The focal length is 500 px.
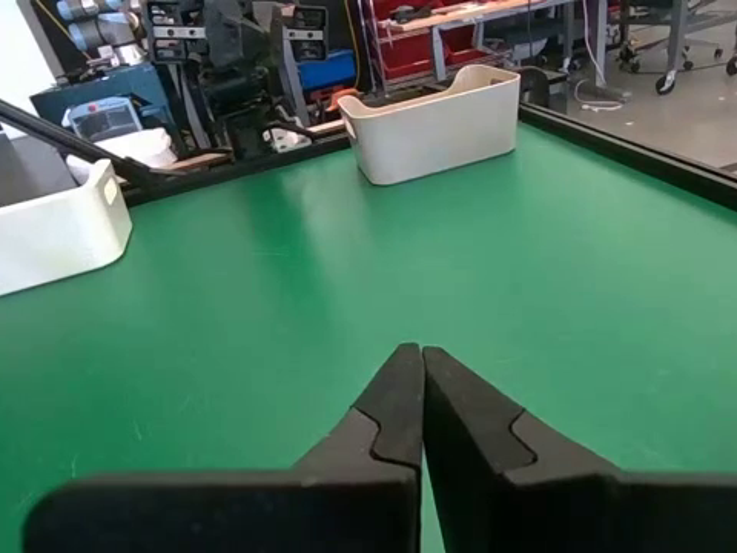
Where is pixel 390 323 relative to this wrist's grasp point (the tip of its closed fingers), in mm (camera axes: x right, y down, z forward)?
(4, 13, 238)

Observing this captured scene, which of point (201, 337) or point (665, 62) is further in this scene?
point (665, 62)

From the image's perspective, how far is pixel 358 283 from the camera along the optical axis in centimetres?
40.0

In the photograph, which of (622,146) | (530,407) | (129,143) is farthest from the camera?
(129,143)

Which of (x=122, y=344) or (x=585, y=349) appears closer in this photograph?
(x=585, y=349)

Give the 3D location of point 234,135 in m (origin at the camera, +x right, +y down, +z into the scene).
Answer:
(-0.185, -0.194, 0.690)

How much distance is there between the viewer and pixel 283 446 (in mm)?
270

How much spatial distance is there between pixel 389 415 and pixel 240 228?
1.640 feet

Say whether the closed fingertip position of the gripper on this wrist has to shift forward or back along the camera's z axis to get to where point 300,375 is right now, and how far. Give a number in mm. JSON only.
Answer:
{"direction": "forward", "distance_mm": 208}

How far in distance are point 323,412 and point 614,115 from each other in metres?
3.439

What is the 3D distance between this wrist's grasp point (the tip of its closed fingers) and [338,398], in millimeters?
194

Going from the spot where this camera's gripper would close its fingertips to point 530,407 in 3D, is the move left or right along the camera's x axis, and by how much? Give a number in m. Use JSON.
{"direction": "right", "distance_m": 0.073}

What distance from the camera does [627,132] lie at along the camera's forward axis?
2.858 meters

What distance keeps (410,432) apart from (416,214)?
1.422ft

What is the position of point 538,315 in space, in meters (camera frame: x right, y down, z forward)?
(0.111, 0.026, 0.323)

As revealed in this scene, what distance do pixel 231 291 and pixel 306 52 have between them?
292mm

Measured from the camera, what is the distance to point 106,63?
102.31 inches

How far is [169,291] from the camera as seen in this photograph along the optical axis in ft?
1.480

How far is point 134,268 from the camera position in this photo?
0.511m

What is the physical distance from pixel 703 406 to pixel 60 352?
0.439 m

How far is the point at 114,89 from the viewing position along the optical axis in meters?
2.590

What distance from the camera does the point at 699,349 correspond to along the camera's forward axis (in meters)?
0.272

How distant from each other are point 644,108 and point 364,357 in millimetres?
3536

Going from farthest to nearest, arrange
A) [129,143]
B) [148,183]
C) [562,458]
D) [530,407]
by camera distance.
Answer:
[129,143]
[148,183]
[530,407]
[562,458]

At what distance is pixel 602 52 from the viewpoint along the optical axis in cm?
362.3

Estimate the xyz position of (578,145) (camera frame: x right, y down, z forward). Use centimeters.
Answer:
(23.9, -14.9, 56.3)

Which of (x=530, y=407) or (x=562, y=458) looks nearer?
(x=562, y=458)
